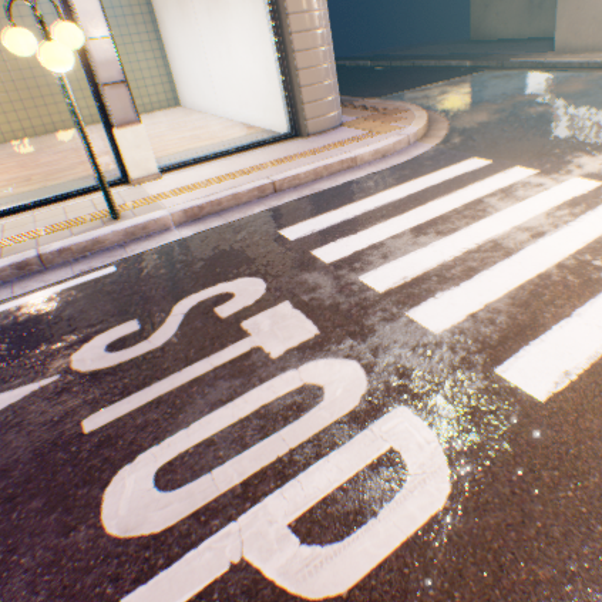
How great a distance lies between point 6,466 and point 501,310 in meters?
3.23

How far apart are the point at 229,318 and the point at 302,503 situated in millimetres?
1787

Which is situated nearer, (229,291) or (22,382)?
(22,382)

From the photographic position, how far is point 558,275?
3408 mm

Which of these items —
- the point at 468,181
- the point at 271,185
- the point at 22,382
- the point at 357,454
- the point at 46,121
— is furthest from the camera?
the point at 46,121

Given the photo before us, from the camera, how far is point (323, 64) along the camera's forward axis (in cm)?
736

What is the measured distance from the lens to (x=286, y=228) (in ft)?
16.8

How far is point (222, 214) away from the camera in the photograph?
5.81 metres

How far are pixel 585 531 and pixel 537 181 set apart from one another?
4229 mm

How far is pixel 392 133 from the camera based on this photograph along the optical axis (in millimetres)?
7188

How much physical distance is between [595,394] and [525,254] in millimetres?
1640

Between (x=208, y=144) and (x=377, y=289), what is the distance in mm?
6192

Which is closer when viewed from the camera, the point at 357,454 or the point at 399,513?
the point at 399,513

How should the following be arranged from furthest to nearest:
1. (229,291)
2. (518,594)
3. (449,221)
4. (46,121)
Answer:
(46,121) > (449,221) > (229,291) > (518,594)

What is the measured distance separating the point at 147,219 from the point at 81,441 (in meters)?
3.13

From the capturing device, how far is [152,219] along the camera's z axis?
553 cm

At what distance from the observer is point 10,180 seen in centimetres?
857

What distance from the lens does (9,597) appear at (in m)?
2.32

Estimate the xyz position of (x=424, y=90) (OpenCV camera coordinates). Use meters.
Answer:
(3.36, -5.73, 11.39)

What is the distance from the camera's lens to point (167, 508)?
249cm

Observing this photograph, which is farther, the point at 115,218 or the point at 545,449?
the point at 115,218

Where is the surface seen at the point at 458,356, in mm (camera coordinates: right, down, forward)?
(1030, 343, 2912)

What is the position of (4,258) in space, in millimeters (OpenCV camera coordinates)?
(-3100, -508, 5227)
